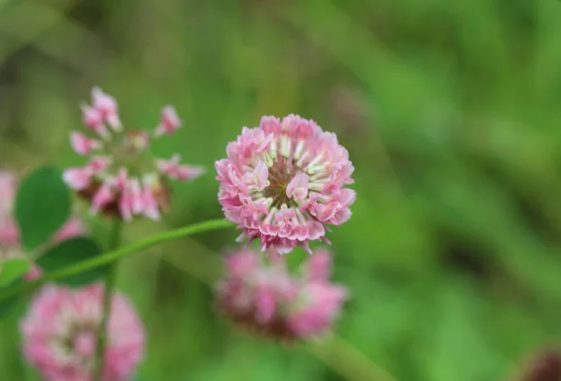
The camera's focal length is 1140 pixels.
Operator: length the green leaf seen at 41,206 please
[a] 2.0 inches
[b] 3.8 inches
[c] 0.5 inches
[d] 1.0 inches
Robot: [c] 0.5 inches
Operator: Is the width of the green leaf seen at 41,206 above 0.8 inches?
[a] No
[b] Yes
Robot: [a] No
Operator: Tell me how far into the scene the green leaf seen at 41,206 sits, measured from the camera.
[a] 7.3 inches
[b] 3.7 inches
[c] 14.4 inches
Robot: [a] 7.3 inches
